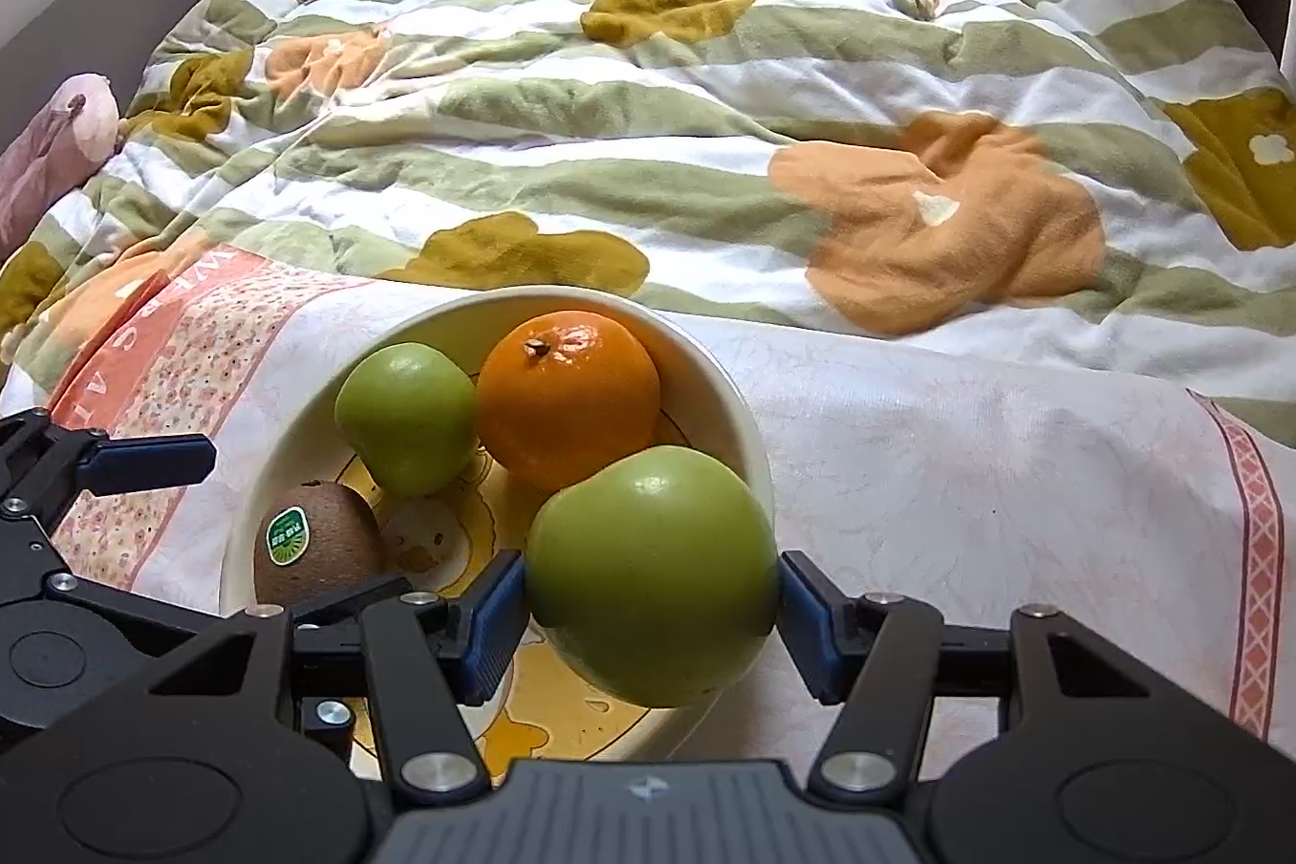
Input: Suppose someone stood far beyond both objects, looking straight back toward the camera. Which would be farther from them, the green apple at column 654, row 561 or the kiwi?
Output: the green apple
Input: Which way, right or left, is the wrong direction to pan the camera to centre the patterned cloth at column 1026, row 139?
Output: left
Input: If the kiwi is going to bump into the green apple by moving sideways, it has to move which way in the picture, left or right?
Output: right
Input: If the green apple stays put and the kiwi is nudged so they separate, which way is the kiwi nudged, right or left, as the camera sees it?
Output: left
